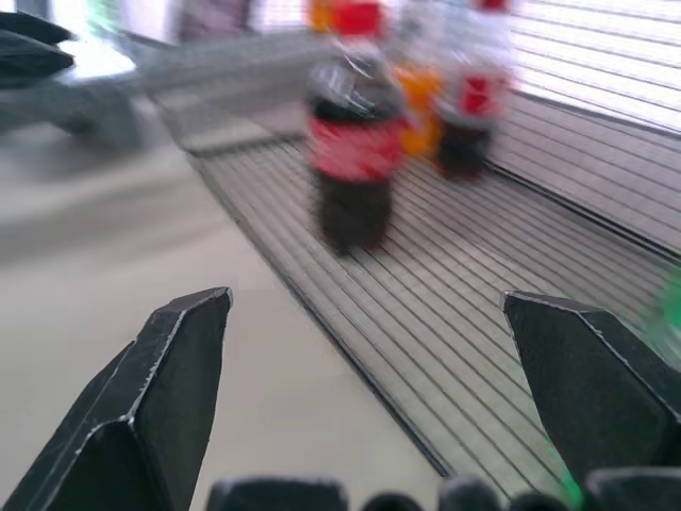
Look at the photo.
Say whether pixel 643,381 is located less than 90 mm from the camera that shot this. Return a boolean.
True
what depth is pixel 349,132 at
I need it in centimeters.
It's about 23.5 cm away.
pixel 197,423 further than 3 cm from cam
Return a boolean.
True
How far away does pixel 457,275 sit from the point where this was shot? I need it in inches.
About 11.4 in from the camera.
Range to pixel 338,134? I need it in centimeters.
Depth: 23.9 cm.
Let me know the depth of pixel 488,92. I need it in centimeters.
The depth is 33.8 cm.
